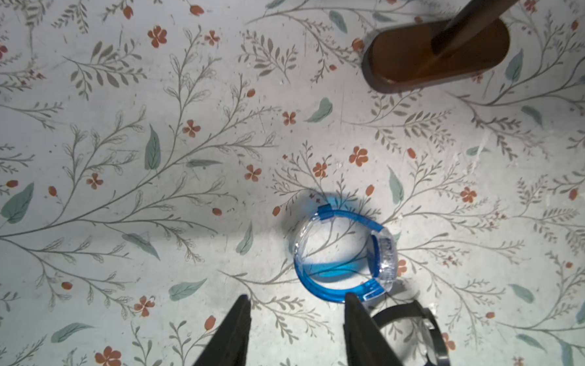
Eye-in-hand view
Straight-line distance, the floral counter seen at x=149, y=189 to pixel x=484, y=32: 30.2 cm.
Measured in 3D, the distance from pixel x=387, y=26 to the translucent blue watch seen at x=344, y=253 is 19.2 cm.
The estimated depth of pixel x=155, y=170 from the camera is 18.0 cm.
